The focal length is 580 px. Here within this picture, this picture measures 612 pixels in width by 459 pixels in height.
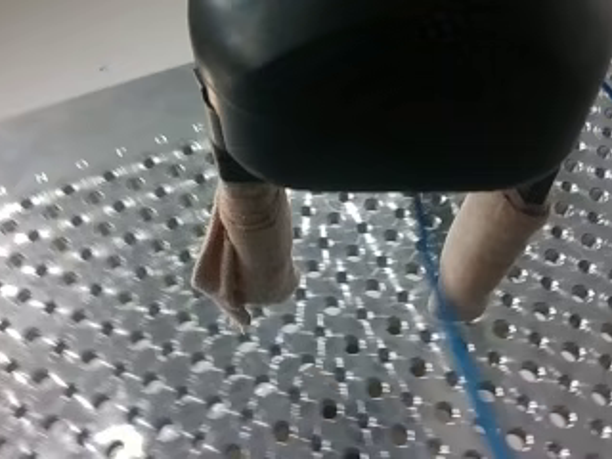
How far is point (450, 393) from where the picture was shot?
22.6cm

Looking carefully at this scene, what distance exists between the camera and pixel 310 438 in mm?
220

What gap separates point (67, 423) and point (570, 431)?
19.4 centimetres

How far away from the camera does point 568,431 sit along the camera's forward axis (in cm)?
21.5

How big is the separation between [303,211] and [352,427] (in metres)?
0.10

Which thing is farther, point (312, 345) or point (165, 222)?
point (165, 222)

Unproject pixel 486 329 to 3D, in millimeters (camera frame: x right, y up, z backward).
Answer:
(76, -42, -239)

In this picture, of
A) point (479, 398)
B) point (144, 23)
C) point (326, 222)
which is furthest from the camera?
point (144, 23)

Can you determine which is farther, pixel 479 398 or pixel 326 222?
pixel 326 222

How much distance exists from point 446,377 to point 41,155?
22.7 cm

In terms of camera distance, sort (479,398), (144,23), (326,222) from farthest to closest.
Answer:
1. (144,23)
2. (326,222)
3. (479,398)

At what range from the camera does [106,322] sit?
0.25m

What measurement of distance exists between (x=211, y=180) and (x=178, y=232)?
0.03 meters

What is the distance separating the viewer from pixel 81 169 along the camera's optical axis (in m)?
0.30

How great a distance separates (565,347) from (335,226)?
0.369ft

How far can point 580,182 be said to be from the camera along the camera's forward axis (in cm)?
27.8

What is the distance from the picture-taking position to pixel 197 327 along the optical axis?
9.78 inches

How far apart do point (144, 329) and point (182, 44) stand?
18.1 centimetres

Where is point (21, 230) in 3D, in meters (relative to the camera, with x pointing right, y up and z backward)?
(-0.132, -0.001, -0.281)

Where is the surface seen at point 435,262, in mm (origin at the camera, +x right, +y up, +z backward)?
(58, -15, -259)

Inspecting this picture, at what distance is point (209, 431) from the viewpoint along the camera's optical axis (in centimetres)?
22.5

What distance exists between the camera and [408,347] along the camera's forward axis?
0.24 metres
